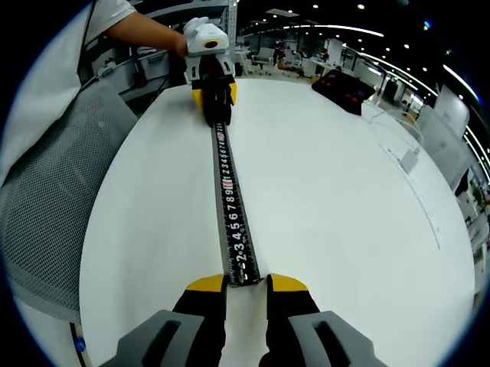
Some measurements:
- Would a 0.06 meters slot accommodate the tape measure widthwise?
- Yes.
